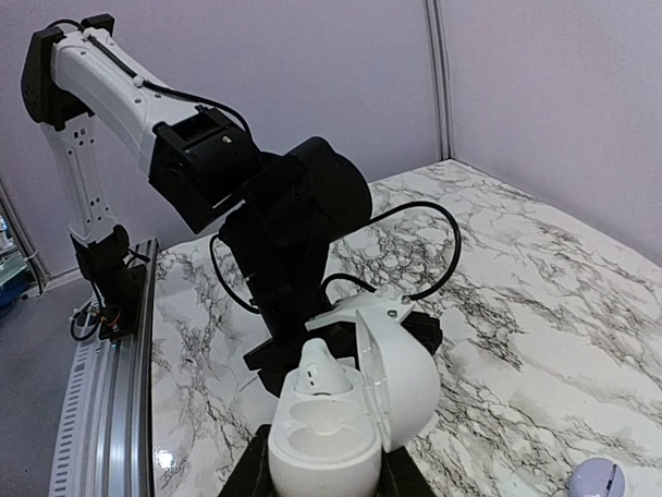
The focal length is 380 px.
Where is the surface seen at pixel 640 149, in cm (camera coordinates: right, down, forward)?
(45.9, -14.5, 41.2)

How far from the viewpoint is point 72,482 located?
0.28 meters

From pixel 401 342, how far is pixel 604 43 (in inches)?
23.91

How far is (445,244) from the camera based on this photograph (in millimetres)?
563

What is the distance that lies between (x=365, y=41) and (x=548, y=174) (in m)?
0.47

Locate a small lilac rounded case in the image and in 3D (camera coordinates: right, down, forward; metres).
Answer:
[596,484], at (0.210, 0.184, 0.204)

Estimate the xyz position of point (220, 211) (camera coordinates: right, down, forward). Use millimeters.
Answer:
(-82, -27, 269)

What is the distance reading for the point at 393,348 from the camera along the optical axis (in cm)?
7.4

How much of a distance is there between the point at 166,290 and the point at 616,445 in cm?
64.6

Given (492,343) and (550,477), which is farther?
(492,343)

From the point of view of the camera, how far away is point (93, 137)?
38.2 centimetres

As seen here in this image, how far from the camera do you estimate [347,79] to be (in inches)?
29.65

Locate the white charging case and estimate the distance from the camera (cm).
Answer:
(322, 449), 6.4 cm

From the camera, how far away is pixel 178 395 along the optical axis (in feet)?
1.27

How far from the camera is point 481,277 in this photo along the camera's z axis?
18.94 inches

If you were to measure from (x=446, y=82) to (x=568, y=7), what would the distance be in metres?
0.40

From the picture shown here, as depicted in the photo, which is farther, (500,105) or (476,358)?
(500,105)

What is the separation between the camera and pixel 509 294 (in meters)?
0.44

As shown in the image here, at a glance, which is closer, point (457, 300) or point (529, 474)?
point (529, 474)
